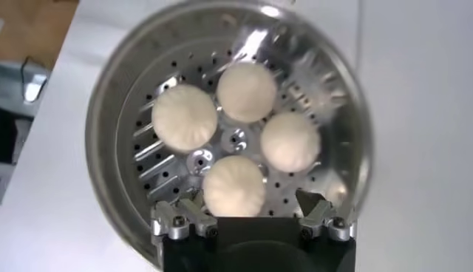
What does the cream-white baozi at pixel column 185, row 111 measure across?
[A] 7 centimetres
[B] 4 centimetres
[A] 7 centimetres

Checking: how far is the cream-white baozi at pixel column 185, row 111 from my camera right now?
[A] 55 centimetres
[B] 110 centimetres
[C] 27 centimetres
[C] 27 centimetres

